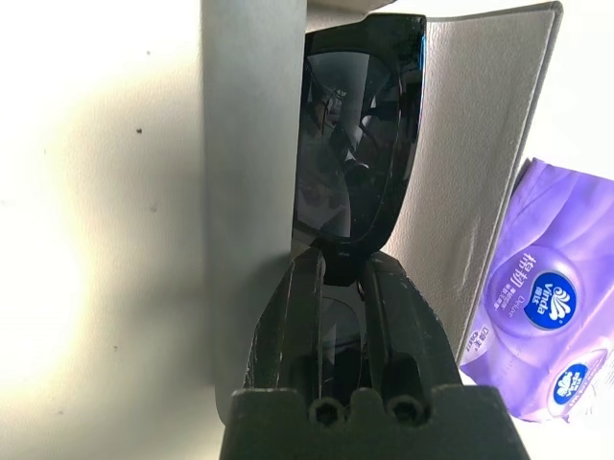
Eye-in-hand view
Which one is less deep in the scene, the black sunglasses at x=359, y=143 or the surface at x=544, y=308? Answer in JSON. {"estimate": "black sunglasses at x=359, y=143"}
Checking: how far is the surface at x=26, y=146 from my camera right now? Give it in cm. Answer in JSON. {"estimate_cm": 10.3}
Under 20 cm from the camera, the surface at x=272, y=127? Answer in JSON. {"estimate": true}
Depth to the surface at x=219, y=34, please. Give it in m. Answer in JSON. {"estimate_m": 0.110}
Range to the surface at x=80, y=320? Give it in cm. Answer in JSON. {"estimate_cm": 12.9}
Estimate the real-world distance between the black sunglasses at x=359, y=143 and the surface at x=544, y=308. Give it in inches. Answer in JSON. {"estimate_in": 5.4}
